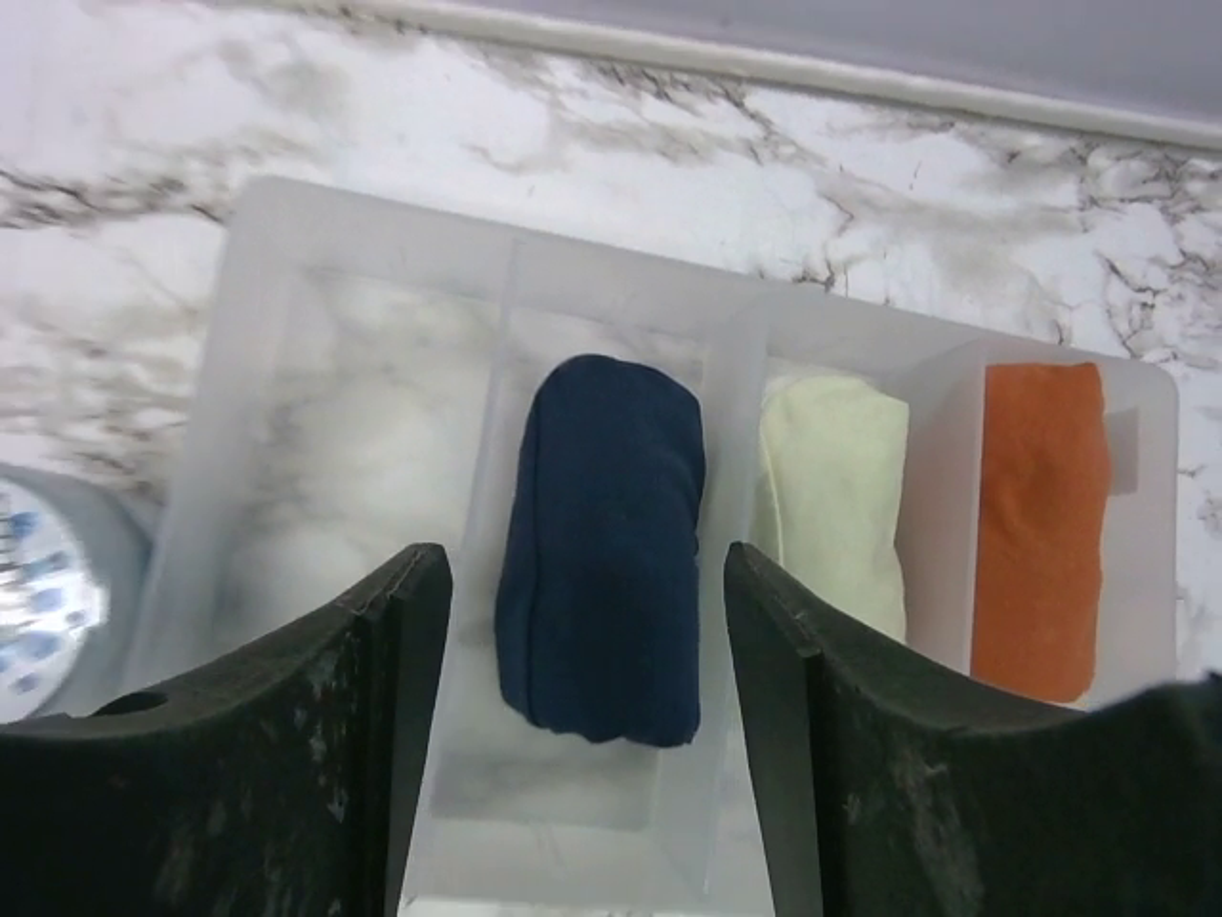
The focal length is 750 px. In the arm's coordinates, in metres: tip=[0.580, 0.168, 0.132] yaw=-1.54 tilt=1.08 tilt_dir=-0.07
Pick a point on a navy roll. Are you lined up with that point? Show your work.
Navy roll: pixel (596, 597)
Going straight down, the gripper lands at: (558, 578)
Offset right in the picture ≈ 0.010 m
Offset up in the picture ≈ -0.005 m
Picture right, in the arm's axes = (cos(yaw), sin(yaw)) = (cos(-1.54), sin(-1.54)) = (0.031, -1.000)
Picture up, in the arm's axes = (-sin(yaw), cos(yaw)) = (1.000, 0.031)
Move = offset right × picture right + offset up × picture up = 0.010 × (0.031, -1.000) + (-0.005) × (1.000, 0.031) = (-0.005, -0.010) m
Goal = tip + move = (0.580, 0.168) + (-0.005, -0.010) = (0.575, 0.158) m
Distance to move = √((-0.005)² + (-0.010)²) = 0.011 m
Lined up (within 0.02 m)? 0.011 < 0.02, so yes
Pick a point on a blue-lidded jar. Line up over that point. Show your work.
Blue-lidded jar: pixel (73, 543)
Going straight down, the gripper lands at: (558, 578)
Offset right in the picture ≈ -0.107 m
Offset up in the picture ≈ 0.005 m
Picture right, in the arm's axes = (cos(yaw), sin(yaw)) = (cos(-1.54), sin(-1.54)) = (0.031, -1.000)
Picture up, in the arm's axes = (-sin(yaw), cos(yaw)) = (1.000, 0.031)
Move = offset right × picture right + offset up × picture up = -0.107 × (0.031, -1.000) + 0.005 × (1.000, 0.031) = (0.002, 0.107) m
Goal = tip + move = (0.580, 0.168) + (0.002, 0.107) = (0.582, 0.275) m
Distance to move = √(0.002² + 0.107²) = 0.107 m
Lined up to begin with (within 0.02 m)? 0.107 ≥ 0.02, so no
